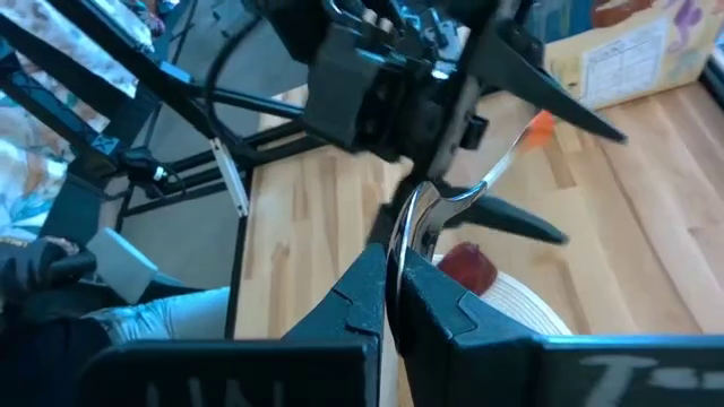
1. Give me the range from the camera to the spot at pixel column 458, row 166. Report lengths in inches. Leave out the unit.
22.6
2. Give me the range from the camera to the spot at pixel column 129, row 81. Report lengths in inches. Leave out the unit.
100.1
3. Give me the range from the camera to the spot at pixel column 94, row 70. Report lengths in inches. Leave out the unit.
92.9
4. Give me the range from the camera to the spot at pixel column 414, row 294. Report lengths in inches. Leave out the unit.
3.0
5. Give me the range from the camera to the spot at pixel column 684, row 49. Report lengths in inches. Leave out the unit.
17.6
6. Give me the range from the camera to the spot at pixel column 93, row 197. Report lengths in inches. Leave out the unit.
98.1
